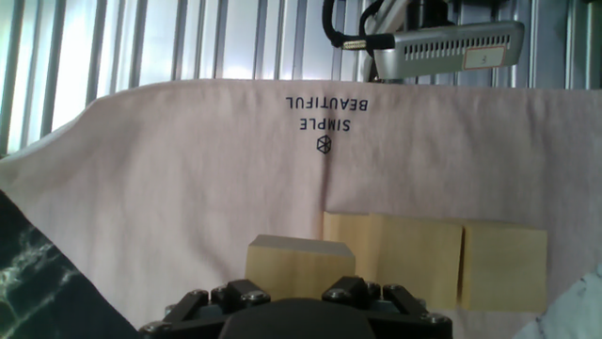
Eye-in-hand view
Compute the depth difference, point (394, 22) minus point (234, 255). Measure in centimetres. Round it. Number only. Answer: -9
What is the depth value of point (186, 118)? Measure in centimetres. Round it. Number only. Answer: 42
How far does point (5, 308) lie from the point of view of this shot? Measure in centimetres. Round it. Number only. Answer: 40
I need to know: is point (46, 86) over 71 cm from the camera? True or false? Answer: false
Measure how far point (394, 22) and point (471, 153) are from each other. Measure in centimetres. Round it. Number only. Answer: 18
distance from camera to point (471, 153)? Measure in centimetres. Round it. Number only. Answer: 43
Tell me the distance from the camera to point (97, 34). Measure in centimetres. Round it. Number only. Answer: 42
